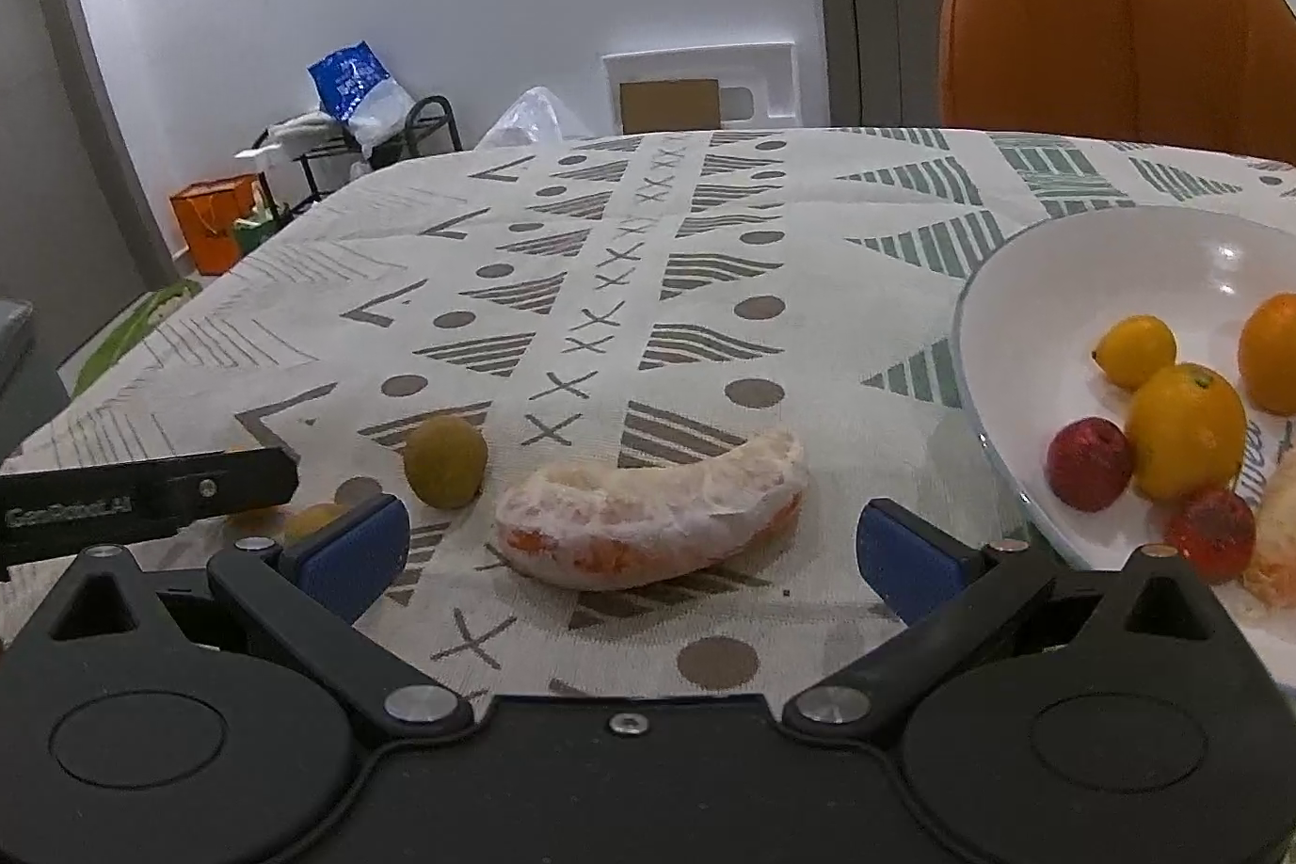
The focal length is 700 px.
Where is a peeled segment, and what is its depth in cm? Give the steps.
Location: (574, 525)
Endpoints: (496, 540), (802, 493)
Size in pixels = sqrt((802 - 496)**2 + (540 - 493)**2) = 310 px
True size ~ 8.1 cm
Depth = focal length * true size / size in pixels = 700 * 8.1 / 310 = 18.3 cm
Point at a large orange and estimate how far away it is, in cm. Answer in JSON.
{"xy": [1186, 419], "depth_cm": 13.7}
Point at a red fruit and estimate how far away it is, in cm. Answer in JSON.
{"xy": [1087, 466], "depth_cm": 15.0}
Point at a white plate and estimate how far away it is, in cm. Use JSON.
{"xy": [1034, 309], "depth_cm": 19.9}
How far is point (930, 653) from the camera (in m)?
0.063
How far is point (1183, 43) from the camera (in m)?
0.498
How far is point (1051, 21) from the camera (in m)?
0.520
